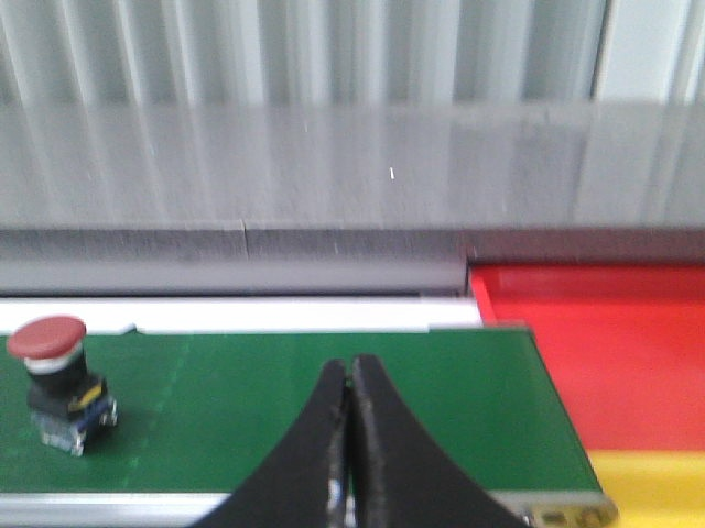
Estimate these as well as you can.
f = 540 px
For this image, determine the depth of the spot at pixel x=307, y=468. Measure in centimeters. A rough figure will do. Depth: 7 centimeters.
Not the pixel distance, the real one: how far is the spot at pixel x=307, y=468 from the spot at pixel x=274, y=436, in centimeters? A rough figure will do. Just about 26 centimeters.
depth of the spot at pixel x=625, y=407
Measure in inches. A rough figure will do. 17 inches, roughly.
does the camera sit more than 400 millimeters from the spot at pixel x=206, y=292 Yes
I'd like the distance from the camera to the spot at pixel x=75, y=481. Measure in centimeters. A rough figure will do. 29 centimeters.
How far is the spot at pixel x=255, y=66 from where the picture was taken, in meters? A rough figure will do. Its depth is about 0.95 meters.
